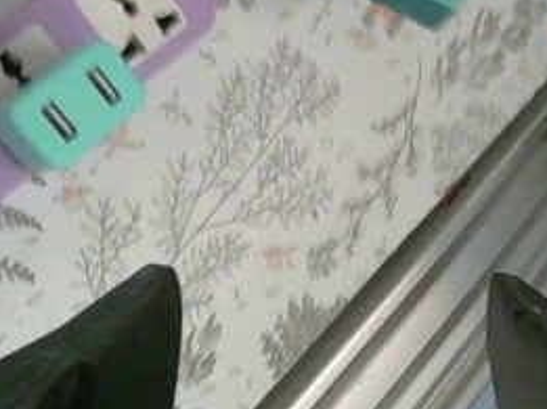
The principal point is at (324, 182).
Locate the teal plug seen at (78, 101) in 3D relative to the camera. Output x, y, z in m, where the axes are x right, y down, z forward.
[-0.076, -0.025, 0.253]
